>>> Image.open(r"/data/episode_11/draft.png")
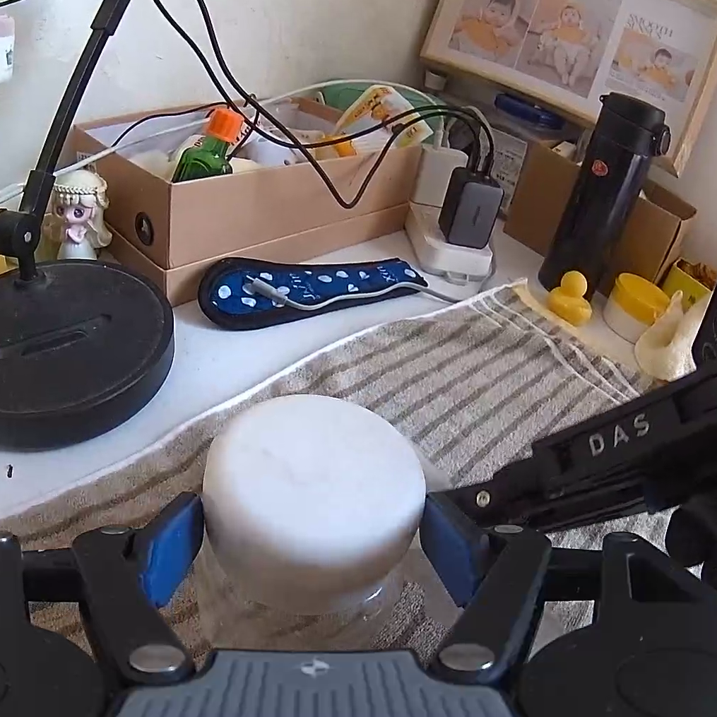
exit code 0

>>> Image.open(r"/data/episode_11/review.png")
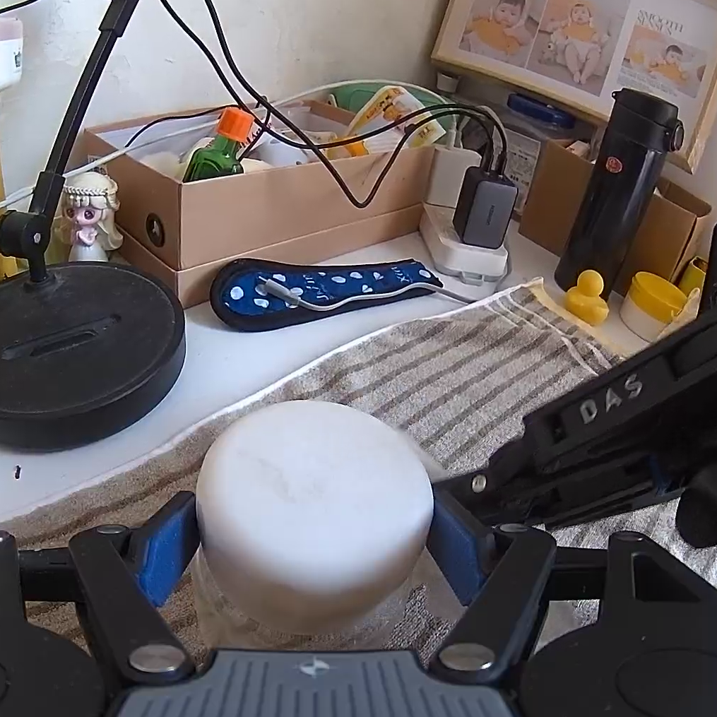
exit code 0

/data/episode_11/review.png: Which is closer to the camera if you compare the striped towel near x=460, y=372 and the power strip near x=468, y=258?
the striped towel
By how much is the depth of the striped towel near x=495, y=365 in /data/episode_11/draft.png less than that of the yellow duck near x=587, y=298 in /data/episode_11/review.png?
5.7 centimeters
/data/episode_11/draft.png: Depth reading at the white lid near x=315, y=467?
12.2 centimeters
